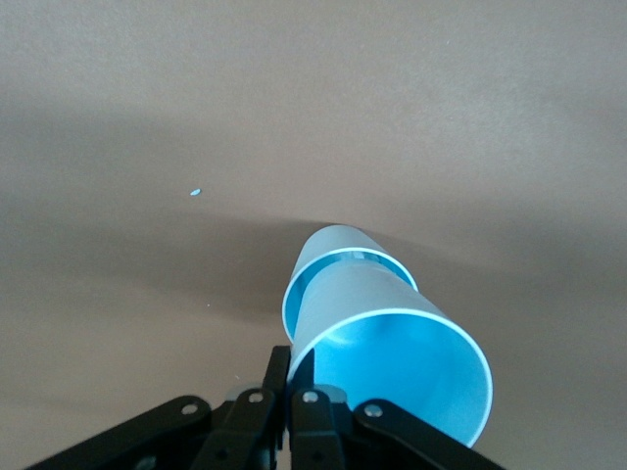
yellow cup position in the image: yellow cup not found
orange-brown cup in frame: false
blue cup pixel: (392, 357)
